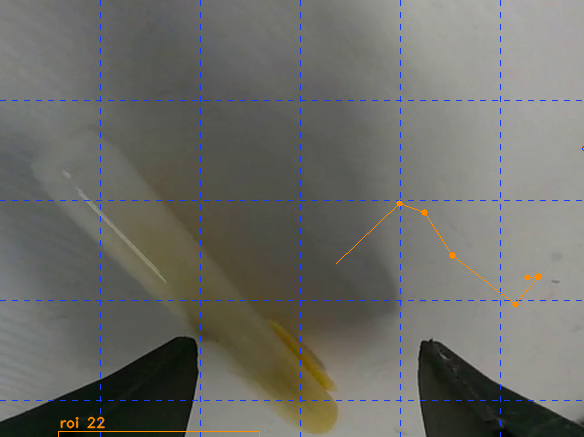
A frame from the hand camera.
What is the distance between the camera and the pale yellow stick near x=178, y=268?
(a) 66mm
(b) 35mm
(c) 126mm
c
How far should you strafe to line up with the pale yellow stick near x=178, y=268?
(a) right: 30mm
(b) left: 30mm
b
